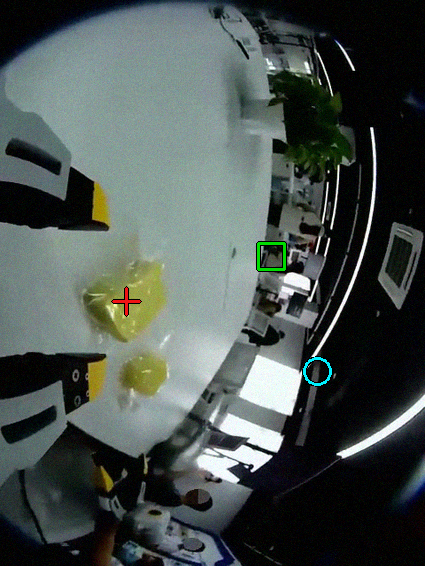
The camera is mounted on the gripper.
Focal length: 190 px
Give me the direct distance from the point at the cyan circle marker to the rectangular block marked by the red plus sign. 5.14 m
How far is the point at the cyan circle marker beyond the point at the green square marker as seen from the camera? 0.96 m
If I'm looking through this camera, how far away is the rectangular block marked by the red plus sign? 0.19 m
